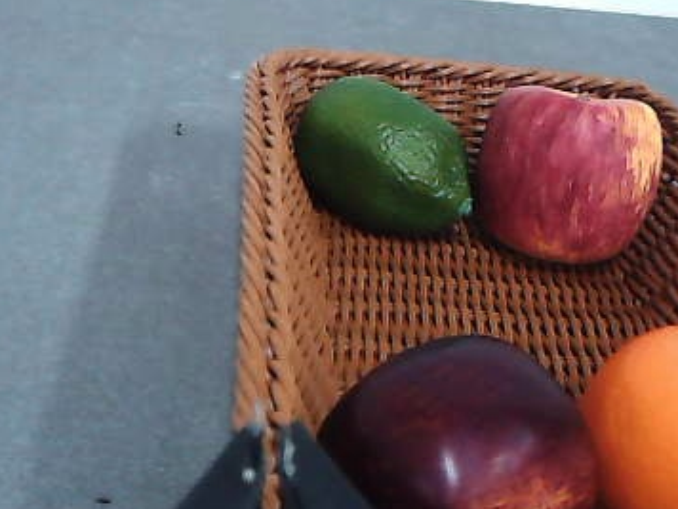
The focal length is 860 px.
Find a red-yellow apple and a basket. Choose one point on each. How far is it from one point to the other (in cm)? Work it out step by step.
Red-yellow apple: at (570, 162), depth ≈ 32.8 cm
Basket: at (338, 296), depth ≈ 33.7 cm
Offset in the image plane ≈ 10.1 cm
Depth offset = 33.7 - 32.8 = 0.9 cm
Distance = sqrt(offset in the image plane^2 + depth offset^2) = sqrt(10.1^2 + 0.9^2) = 10.1 cm
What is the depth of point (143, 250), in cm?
36.6
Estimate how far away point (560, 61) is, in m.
0.612
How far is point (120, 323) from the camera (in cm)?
32.6
